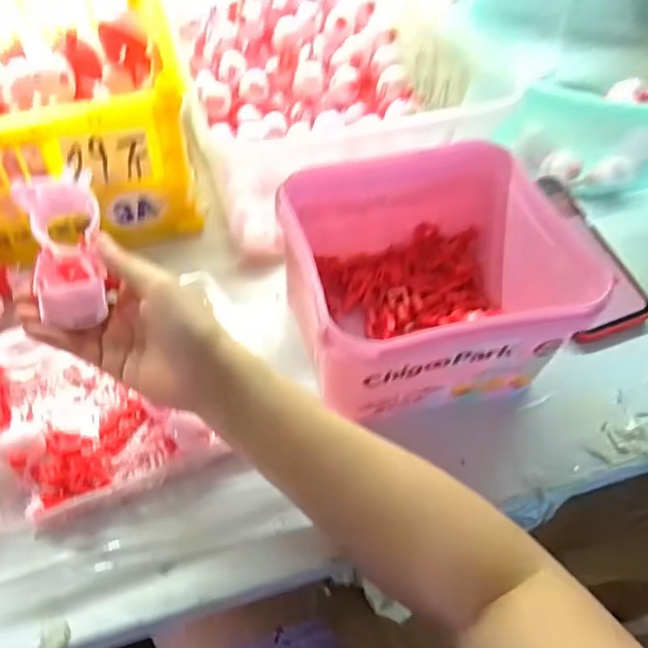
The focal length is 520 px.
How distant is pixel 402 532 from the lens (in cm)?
31.0

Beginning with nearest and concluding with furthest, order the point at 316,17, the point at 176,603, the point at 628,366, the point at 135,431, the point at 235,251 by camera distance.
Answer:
1. the point at 176,603
2. the point at 135,431
3. the point at 628,366
4. the point at 235,251
5. the point at 316,17

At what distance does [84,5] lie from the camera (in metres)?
0.77

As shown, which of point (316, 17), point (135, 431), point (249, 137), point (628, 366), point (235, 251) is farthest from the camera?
point (316, 17)

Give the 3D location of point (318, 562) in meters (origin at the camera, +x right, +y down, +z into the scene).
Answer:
(-0.005, 0.168, 0.347)

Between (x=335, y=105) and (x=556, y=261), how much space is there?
1.158 ft

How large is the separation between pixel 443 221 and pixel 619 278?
158mm

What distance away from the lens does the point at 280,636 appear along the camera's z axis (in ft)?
1.23

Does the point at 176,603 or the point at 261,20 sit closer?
the point at 176,603

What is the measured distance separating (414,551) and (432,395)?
0.14 m

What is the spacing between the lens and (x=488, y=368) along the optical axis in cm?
41.0

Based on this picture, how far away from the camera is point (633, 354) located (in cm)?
49.4

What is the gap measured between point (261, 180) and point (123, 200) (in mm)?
138

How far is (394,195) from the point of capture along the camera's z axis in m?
0.50

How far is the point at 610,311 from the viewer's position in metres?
0.51

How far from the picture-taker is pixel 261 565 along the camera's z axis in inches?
13.72

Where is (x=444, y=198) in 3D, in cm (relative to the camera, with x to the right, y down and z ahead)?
(9.7, -10.2, 51.2)

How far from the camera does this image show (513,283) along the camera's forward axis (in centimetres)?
48.3

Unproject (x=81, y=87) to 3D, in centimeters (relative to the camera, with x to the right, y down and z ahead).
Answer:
(-25.1, -23.4, 55.2)

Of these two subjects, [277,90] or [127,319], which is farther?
[277,90]

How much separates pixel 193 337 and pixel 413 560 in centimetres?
18.8

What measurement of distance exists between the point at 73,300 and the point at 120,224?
22.7 centimetres

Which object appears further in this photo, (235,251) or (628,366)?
(235,251)
